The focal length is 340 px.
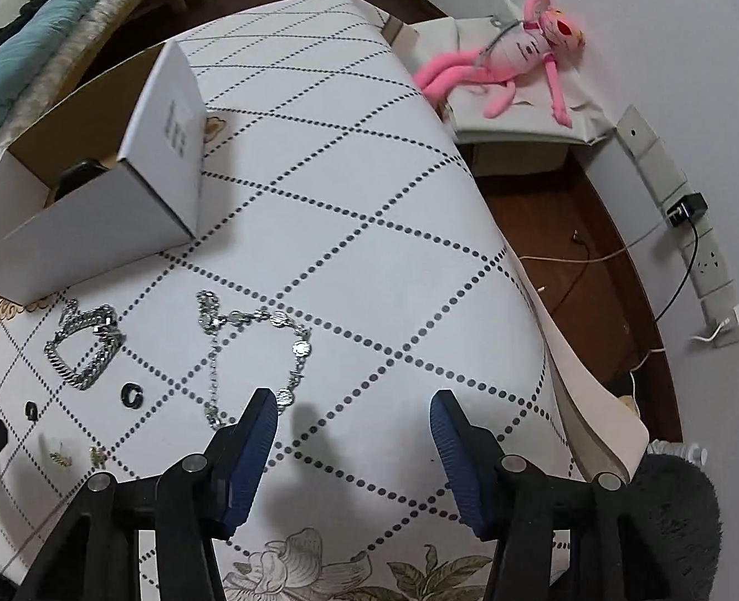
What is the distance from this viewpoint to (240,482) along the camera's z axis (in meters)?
0.068

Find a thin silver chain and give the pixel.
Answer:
(251, 354)

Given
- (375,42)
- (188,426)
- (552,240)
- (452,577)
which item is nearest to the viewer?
(452,577)

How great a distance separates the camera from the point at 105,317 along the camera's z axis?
15.4 centimetres

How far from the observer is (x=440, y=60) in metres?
0.532

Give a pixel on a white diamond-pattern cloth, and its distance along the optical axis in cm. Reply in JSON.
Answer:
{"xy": [356, 199], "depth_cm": 17.0}

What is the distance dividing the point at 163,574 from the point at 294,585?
111mm

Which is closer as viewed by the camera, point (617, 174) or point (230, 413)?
point (230, 413)

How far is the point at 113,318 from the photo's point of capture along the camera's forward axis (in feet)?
0.504

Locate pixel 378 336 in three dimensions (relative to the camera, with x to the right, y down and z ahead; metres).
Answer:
(0.004, 0.016, 0.147)

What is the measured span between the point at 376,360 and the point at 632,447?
6.34 inches

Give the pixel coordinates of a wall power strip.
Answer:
[705,260]

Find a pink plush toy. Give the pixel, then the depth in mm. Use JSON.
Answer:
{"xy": [511, 60], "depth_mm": 511}

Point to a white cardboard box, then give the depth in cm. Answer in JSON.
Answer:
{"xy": [96, 221], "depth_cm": 12.3}

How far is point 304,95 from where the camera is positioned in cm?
20.2

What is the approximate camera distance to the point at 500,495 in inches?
2.51

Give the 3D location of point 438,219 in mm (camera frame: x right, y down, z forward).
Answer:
(34, -40, 163)

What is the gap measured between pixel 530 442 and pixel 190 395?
156mm

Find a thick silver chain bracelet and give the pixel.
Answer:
(85, 343)

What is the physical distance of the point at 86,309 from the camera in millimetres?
156

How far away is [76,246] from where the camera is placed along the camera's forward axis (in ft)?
0.431

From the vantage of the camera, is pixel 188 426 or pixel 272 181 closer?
pixel 188 426

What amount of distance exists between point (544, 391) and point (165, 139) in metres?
0.216
